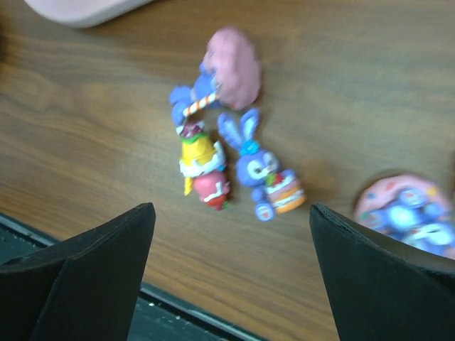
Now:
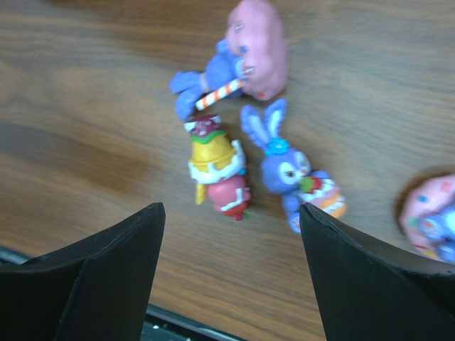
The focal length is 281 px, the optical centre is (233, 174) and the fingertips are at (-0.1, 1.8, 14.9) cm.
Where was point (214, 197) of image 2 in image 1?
[198, 189]
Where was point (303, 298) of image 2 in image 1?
[275, 284]
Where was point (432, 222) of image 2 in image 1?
[376, 215]
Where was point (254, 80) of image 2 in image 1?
[223, 94]
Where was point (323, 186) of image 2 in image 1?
[283, 181]
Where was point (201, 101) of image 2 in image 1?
[186, 110]
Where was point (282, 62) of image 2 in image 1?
[253, 80]
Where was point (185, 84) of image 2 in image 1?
[179, 97]
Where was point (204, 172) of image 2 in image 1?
[188, 167]
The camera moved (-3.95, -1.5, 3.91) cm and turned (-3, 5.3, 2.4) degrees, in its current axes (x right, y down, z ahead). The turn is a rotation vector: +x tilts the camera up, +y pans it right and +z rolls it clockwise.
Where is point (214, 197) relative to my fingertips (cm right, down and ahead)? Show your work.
Match in image 1: (198, 189)
Lens distortion: small
Without the rotation = (198, 189) rotated by (3, -5.3, -2.4) degrees = (172, 176)
Parallax in x = 172 - 214 = -42 px
Pixels from centre = 172 - 233 = -61 px
Depth = (focal length * move right - pixels from centre * move ahead) / parallax = (281 * (-3.95) - (-61) * 3.91) / (-42) = (-1109.95 - (-238.51)) / (-42) = -871.44 / (-42) = 20.7 cm
Right of the camera = (x - centre x) * depth / focal length = (214 - 233) * 20.7 / 281 = -1.4 cm
Down from the camera = (y - centre y) * depth / focal length = (197 - 174) * 20.7 / 281 = 1.7 cm
From the fingertips = (right, down, depth) - fingertips = (-1.4, 1.7, 20.7) - (-0.1, 1.8, 14.9) = (-1.3, -0.1, 5.8) cm
Between the fingers? no
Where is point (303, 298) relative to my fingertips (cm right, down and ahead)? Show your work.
Match in image 1: (275, 284)
Lens distortion: small
Without the rotation = (275, 284) rotated by (3, -5.3, -2.4) degrees = (252, 265)
Parallax in x = 252 - 303 = -51 px
Pixels from centre = 252 - 233 = 19 px
Depth = (focal length * move right - pixels from centre * move ahead) / parallax = (281 * (-3.95) - 19 * 3.91) / (-51) = (-1109.95 - 74.29) / (-51) = -1184.24 / (-51) = 23.2 cm
Right of the camera = (x - centre x) * depth / focal length = (303 - 233) * 23.2 / 281 = 5.8 cm
Down from the camera = (y - centre y) * depth / focal length = (298 - 174) * 23.2 / 281 = 10.2 cm
From the fingertips = (right, down, depth) - fingertips = (5.8, 10.2, 23.2) - (-0.1, 1.8, 14.9) = (5.9, 8.4, 8.3) cm
Between the fingers? no
